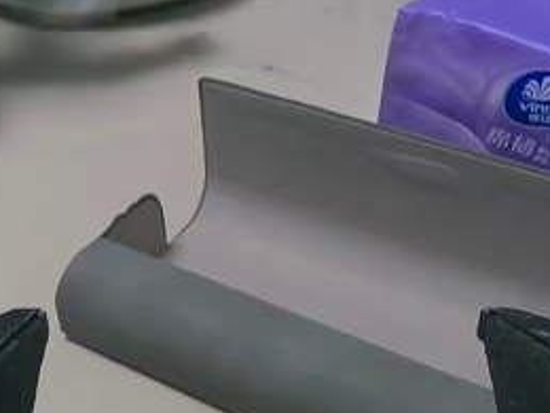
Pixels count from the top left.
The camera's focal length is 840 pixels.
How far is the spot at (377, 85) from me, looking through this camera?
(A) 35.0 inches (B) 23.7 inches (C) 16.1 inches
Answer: C
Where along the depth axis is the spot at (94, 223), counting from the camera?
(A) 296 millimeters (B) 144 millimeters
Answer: A
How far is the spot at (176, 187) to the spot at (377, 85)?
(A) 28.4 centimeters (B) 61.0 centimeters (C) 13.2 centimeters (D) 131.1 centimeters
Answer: C
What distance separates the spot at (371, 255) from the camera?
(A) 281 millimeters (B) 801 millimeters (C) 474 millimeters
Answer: A
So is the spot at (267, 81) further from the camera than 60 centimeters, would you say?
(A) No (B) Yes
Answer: A
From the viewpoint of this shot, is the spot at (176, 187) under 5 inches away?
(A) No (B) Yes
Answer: A
